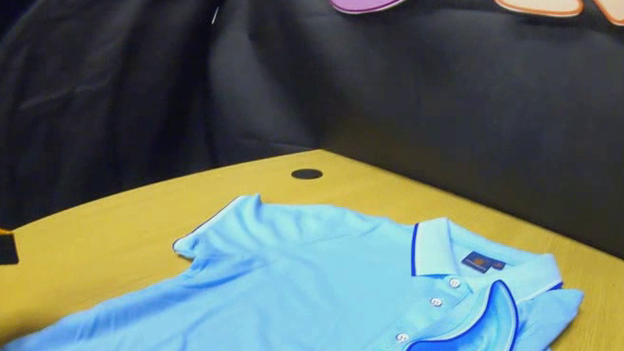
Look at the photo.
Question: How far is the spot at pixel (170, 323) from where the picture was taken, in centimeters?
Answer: 19.1 cm from the camera.

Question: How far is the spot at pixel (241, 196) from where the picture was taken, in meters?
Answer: Around 0.411 m.

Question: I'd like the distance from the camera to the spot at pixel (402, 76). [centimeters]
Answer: That's 45.5 cm.

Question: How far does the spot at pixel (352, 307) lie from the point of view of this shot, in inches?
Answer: The depth is 8.2 in.

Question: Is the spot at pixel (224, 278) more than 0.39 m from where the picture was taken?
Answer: Nope.

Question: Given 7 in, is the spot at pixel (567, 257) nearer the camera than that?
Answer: Nope.

